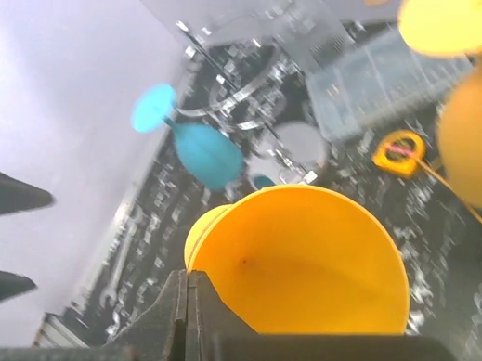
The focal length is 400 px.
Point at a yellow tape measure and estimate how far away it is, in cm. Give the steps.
Location: (400, 148)
Edges: (390, 171), (411, 132)
Size in pixels = √((411 - 390)² + (171 - 132)²) = 44 px
Real size ≈ 6.2 cm
Depth = focal length × real size / size in pixels = 400 × 6.2 / 44 = 56.4 cm
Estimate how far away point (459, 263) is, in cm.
46.5
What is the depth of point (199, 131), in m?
0.585
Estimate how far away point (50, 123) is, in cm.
84.3
